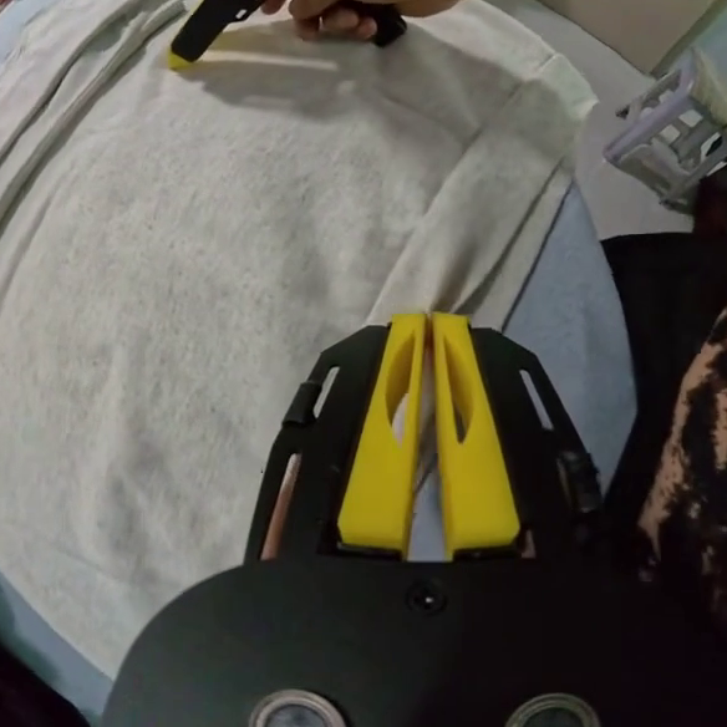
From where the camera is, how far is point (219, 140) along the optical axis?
194 mm

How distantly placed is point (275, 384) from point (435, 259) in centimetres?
11.0

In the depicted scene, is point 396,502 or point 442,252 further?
point 442,252

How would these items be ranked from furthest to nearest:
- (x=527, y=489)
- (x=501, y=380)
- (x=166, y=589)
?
(x=166, y=589) → (x=501, y=380) → (x=527, y=489)

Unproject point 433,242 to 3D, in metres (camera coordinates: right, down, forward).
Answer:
(0.039, -0.068, 0.186)

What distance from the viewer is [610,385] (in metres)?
0.201

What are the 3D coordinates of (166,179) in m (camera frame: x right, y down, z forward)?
(-0.134, -0.114, 0.193)

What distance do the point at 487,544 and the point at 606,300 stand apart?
0.710 ft

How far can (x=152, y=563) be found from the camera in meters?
0.184

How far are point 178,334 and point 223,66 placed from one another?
204 mm

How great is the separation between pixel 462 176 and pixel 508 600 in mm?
214

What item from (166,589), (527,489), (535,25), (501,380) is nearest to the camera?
(527,489)

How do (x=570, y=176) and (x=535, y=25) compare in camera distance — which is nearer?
(x=570, y=176)

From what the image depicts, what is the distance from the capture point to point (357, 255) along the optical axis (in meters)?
0.189

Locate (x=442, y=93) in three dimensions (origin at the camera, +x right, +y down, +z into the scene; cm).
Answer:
(4.9, -18.8, 19.5)

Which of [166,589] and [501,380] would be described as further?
[166,589]

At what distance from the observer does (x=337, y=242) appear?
190 mm

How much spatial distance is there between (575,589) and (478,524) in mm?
23

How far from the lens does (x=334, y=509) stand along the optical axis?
0.070 meters

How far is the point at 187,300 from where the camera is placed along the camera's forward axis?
7.47 inches

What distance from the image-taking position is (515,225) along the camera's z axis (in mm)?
192

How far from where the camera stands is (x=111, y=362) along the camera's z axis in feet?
0.620

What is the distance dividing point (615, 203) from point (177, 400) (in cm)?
159.4
